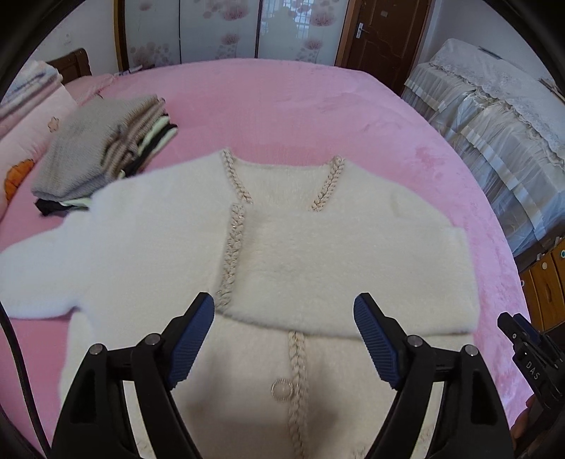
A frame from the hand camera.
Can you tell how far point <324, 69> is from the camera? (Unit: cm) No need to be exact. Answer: 89 cm from the camera.
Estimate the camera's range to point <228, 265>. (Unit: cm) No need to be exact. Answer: 23 cm from the camera.
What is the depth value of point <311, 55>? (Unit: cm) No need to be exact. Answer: The camera is 137 cm from point <311, 55>.
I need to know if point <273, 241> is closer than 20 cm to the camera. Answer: nope
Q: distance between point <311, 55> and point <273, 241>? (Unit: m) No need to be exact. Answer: It comes to 1.96 m.
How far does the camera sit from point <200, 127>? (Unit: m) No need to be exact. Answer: About 0.42 m.
